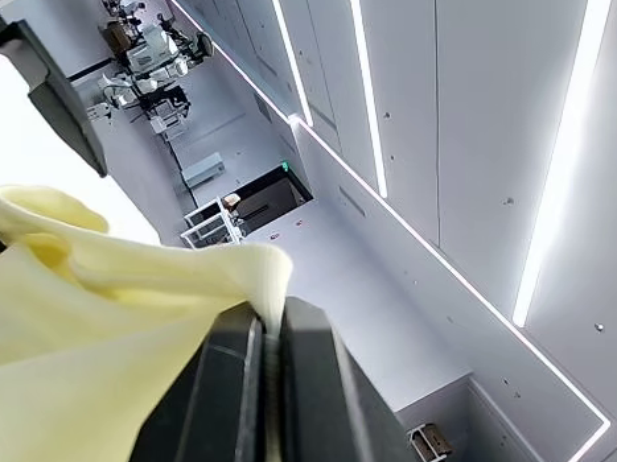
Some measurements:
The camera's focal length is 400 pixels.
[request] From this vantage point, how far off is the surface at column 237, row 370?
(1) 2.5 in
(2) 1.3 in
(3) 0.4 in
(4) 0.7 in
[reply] 1
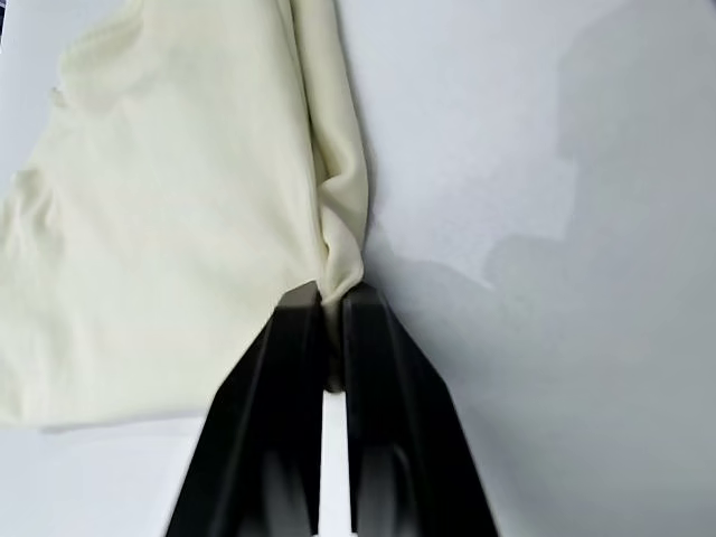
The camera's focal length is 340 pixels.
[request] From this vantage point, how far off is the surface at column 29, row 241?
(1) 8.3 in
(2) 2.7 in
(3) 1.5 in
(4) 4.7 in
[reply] 1
